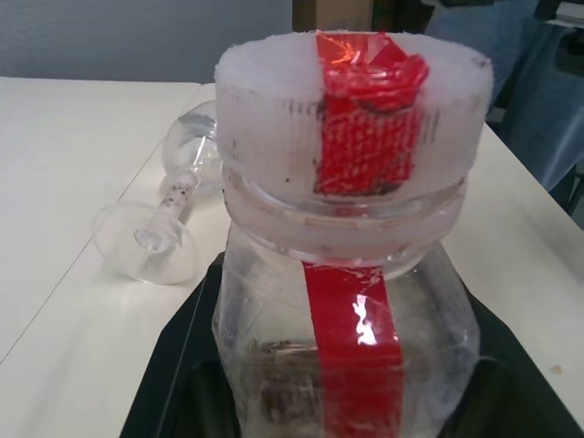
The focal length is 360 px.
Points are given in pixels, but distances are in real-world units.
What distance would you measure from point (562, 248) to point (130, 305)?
328mm

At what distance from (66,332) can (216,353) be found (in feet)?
0.692

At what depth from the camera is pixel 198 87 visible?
567mm

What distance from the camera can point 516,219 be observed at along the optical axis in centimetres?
31.1

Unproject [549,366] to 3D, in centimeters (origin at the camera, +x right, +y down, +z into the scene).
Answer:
(15.1, 8.6, 21.0)

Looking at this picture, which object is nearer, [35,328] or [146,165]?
[35,328]

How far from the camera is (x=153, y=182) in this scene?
35.2 centimetres

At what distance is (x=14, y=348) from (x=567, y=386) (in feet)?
1.061

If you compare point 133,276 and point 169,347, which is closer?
point 169,347

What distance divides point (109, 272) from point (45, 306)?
0.044 m

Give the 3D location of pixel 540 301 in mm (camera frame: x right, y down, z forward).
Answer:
(169, 55, 243)

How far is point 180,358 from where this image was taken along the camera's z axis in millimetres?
61

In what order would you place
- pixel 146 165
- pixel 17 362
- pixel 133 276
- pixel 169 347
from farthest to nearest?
1. pixel 146 165
2. pixel 133 276
3. pixel 17 362
4. pixel 169 347

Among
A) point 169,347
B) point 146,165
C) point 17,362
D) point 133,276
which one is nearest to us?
point 169,347

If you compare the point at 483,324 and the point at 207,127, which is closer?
the point at 483,324

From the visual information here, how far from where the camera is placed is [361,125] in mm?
71

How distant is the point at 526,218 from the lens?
1.025 ft

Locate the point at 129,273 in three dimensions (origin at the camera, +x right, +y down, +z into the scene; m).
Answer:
(-0.117, 0.037, 0.256)

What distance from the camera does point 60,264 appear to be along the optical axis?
266mm

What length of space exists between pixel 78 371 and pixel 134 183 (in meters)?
0.195

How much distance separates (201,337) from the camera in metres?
0.064

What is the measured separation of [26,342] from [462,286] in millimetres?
252

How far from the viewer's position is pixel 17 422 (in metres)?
0.181
